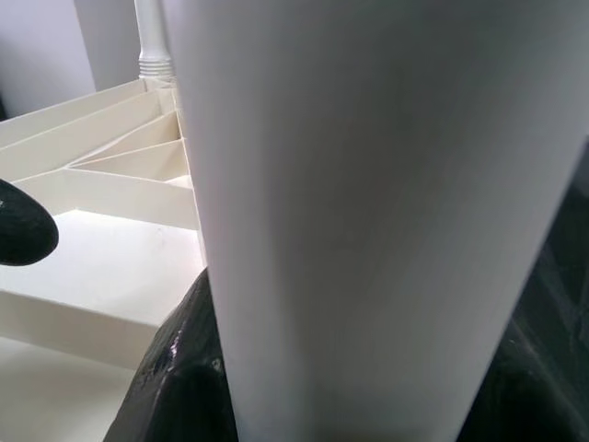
Q: What depth would a depth sensor at the camera report for pixel x=396, y=56 (meters)?
A: 0.040
Q: What depth would a depth sensor at the camera report for pixel x=407, y=142 (meters)?
A: 0.044
Q: What depth would a depth sensor at the camera report for pixel x=460, y=67 (meters)?
A: 0.041
Q: What depth would a depth sensor at the camera report for pixel x=500, y=197 (meters)?
A: 0.048
Q: What depth would a depth sensor at the camera report for pixel x=167, y=58 (meters)?
A: 0.542
